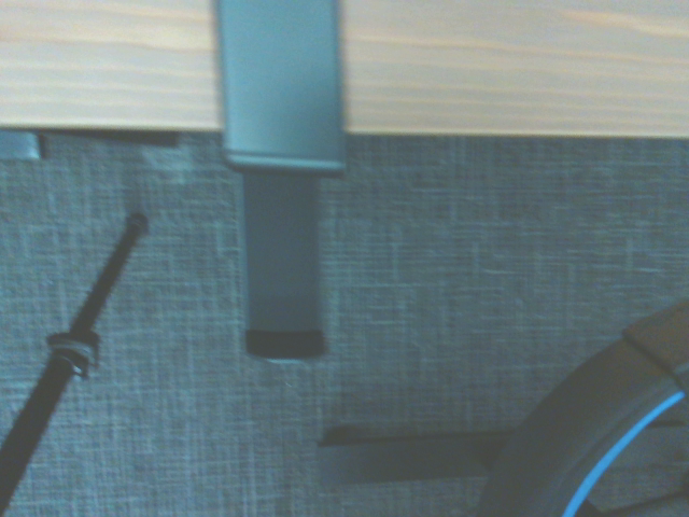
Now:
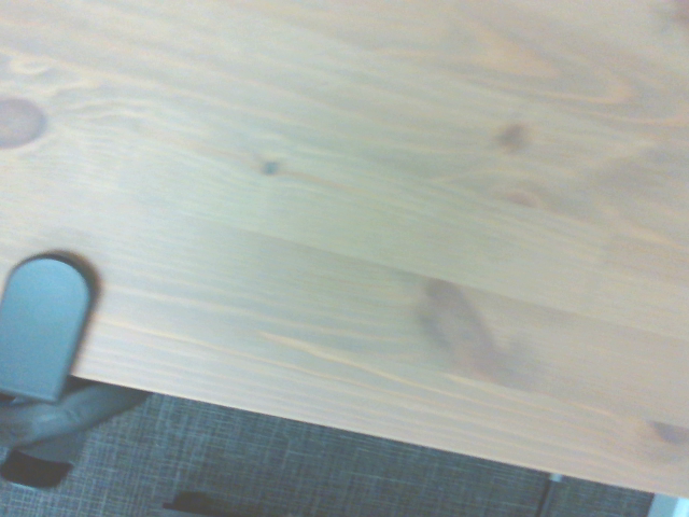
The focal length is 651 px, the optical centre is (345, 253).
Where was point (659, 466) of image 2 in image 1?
out of view
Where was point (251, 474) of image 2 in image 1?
[381, 389]
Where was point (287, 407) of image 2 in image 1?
[617, 119]
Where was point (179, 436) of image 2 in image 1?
[298, 367]
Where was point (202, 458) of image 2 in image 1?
[327, 384]
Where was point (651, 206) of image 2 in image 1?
out of view
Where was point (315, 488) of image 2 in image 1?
[450, 389]
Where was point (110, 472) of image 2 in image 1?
[237, 420]
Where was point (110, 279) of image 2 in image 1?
out of view
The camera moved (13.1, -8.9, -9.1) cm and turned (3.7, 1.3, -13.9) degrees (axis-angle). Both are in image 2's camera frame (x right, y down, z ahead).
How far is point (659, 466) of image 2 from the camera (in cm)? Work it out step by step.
In image 1: out of view, so can't triangulate
Depth ~ 37.0 cm
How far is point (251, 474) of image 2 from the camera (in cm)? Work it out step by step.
In image 1: (381, 389)
Lens distortion: small
Without the rotation = (381, 389) rotated by (-3.7, -1.3, 13.9) degrees = (327, 436)
Shift in x = 327 - 251 = 76 px
Pixels from centre = 327 - 345 = -18 px
Depth = (focal length * move right - pixels from centre * move ahead) / shift = (651 * 13.1 - (-18) * (-9.1)) / 76 = (8528.1 - 163.8) / 76 = 8364.3 / 76 = 110.1 cm
